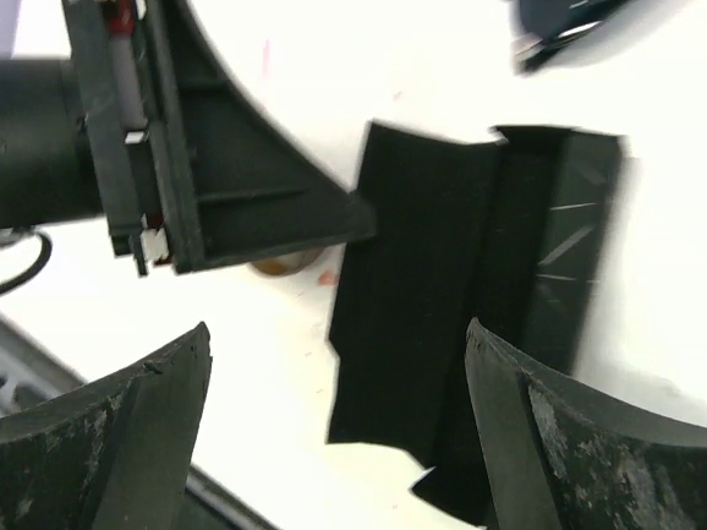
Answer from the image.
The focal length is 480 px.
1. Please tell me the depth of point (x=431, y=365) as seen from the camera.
9.0 in
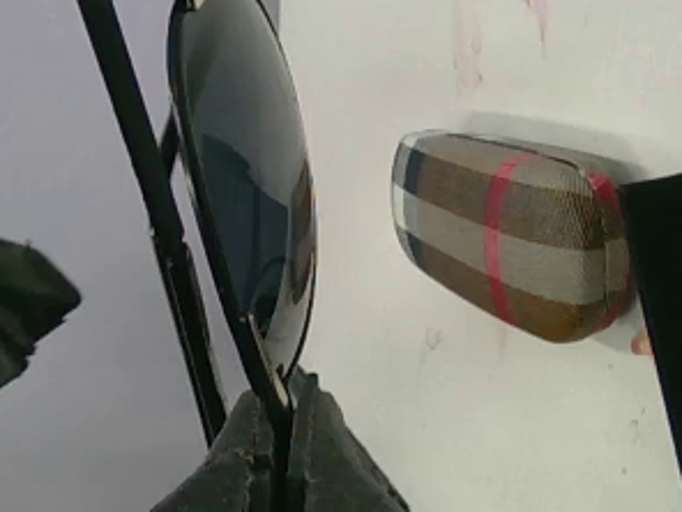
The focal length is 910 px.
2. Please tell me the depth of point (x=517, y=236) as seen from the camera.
11.9 in
